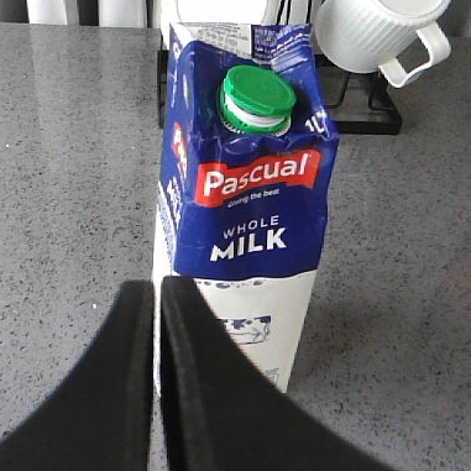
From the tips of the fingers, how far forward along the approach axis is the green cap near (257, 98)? ~135mm
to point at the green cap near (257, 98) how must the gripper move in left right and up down 37mm to the right, 13mm up
